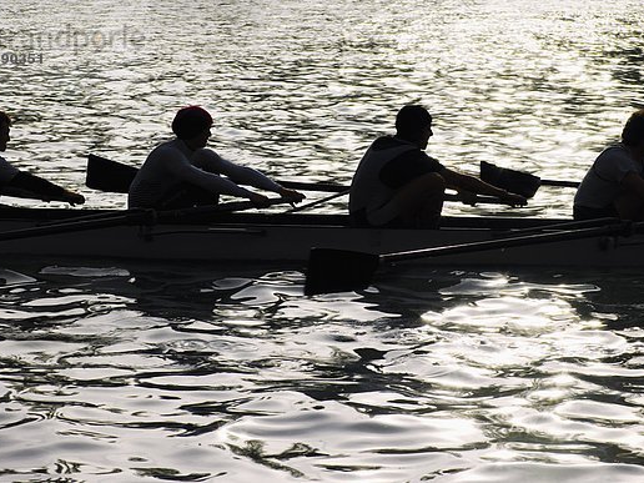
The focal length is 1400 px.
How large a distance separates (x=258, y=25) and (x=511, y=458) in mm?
46425

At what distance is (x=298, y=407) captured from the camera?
10.7 metres

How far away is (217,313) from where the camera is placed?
13471 mm

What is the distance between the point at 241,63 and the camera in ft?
132

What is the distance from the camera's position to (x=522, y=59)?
4197 cm

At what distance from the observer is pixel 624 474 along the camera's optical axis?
30.4 ft

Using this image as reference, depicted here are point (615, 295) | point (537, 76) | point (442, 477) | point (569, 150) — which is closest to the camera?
point (442, 477)

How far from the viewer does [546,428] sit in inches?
399

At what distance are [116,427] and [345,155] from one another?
14.9 m

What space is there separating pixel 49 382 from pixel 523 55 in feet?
111

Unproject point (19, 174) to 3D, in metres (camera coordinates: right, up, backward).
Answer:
(-3.19, 0.71, -14.84)

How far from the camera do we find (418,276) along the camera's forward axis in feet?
48.8

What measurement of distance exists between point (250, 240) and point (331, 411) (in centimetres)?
488

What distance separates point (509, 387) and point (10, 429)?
12.7ft

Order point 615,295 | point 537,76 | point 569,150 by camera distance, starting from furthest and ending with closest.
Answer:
point 537,76 → point 569,150 → point 615,295

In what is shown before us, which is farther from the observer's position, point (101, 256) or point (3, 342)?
point (101, 256)

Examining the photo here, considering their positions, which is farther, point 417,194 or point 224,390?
point 417,194

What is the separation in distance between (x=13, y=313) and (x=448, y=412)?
488 cm

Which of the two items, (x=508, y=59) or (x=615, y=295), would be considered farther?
(x=508, y=59)

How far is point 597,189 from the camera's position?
1479 cm

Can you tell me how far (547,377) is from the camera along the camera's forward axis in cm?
1137

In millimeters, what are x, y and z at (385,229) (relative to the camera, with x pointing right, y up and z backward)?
(666, 132, -14822)

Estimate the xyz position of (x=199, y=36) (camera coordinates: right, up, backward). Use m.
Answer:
(-4.33, 7.21, -49.45)
